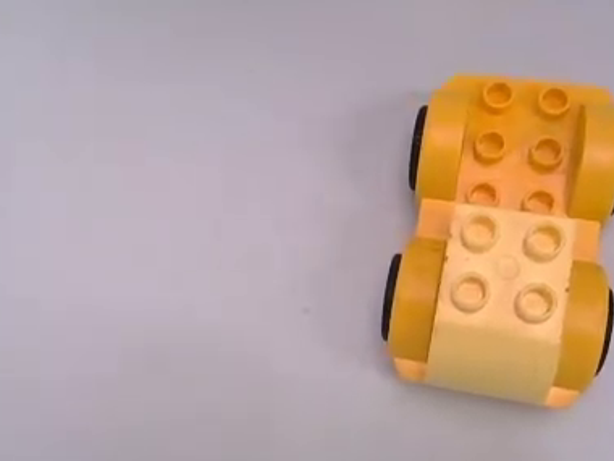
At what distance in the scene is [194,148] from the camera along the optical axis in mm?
230

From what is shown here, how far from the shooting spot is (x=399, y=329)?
17.0cm

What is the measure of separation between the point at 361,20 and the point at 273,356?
12.3 centimetres

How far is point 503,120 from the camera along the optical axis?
190 millimetres

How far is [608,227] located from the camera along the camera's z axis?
195 millimetres

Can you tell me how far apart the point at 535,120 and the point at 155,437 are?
155 millimetres

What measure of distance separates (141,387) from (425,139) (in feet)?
0.398

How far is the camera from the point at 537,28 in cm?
21.8

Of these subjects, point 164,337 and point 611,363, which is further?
point 164,337

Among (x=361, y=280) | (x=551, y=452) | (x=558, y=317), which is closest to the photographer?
(x=558, y=317)

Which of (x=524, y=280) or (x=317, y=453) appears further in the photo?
(x=317, y=453)

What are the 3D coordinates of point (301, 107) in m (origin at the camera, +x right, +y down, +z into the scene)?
(-0.002, -0.043, 0.227)

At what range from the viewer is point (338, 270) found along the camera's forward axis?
207 millimetres

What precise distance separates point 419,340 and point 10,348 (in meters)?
0.146

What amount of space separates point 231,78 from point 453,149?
94mm

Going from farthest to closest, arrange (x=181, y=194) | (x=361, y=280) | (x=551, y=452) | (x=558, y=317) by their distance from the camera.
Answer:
(x=181, y=194) → (x=361, y=280) → (x=551, y=452) → (x=558, y=317)

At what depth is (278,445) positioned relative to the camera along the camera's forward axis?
0.195 metres

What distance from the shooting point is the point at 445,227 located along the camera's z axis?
183 mm

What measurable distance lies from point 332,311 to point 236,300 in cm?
3.2

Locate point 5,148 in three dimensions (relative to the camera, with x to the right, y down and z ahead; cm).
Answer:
(-11.6, -3.1, 24.5)

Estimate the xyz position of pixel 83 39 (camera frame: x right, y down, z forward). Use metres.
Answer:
(-0.087, -0.074, 0.252)

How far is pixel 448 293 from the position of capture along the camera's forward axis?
160 millimetres

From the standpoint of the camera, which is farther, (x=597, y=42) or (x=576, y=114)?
(x=597, y=42)
